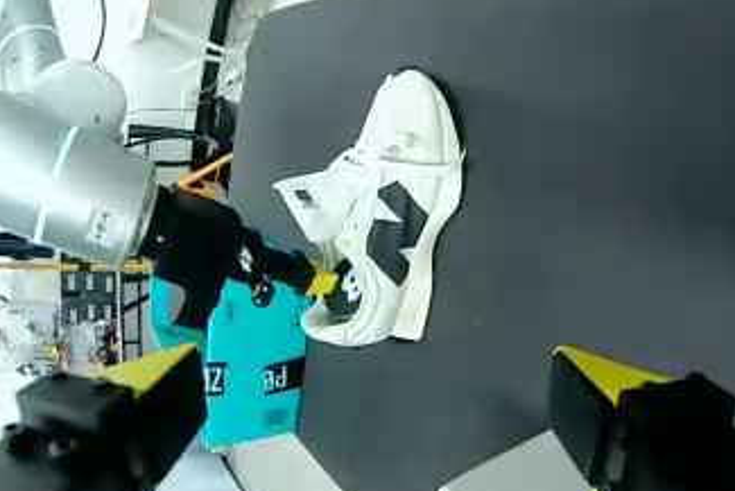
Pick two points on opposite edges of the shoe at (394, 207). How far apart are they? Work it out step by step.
Actual size ~ 15.6 cm
Edges: (301, 226), (460, 195)
Size in pixels = sqrt((460 - 301)**2 + (226 - 195)**2) = 162 px
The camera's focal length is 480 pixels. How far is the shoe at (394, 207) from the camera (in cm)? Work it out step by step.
Distance from the camera = focal length * actual size / size in pixels = 480 * 15.6 / 162 = 46.2 cm
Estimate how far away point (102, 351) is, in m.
2.878
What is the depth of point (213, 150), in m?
3.145
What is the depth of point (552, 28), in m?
0.383
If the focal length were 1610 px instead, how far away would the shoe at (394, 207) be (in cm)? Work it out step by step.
Distance from the camera = focal length * actual size / size in pixels = 1610 * 15.6 / 162 = 155.0 cm
